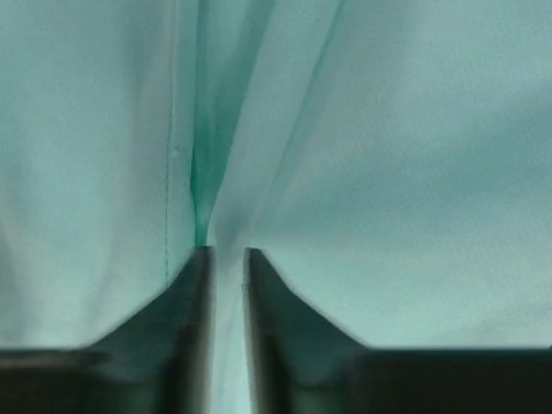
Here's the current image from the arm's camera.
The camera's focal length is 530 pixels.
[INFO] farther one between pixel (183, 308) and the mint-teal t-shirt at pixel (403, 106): the mint-teal t-shirt at pixel (403, 106)
